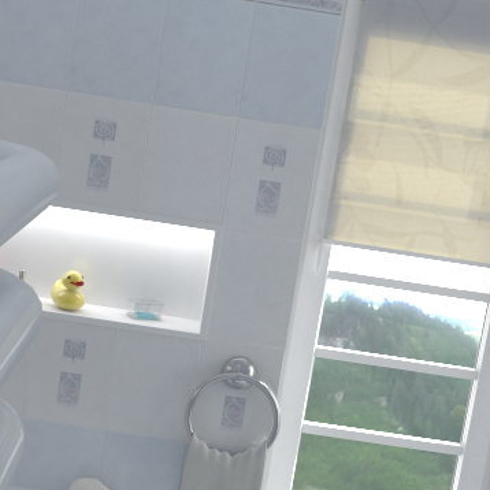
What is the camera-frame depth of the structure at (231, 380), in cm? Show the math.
Opposite edges: (186, 411), (279, 411)
Physical size across the view ≈ 28.2 cm
Apparent size = 279 - 186 = 93 px
Focal length ≈ 1210 px
Distance = focal length * physical size / apparent size = 1210 * 28.2 / 93 = 366.9 cm
